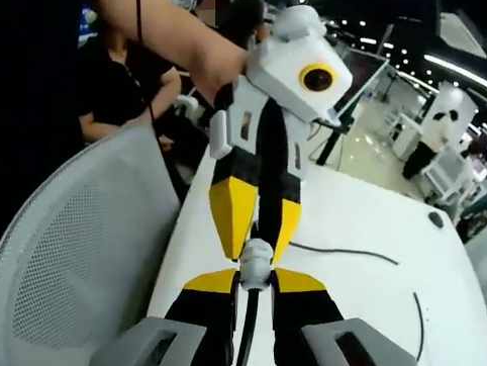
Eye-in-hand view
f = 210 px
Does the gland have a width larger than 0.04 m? No
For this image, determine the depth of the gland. 0.113 m
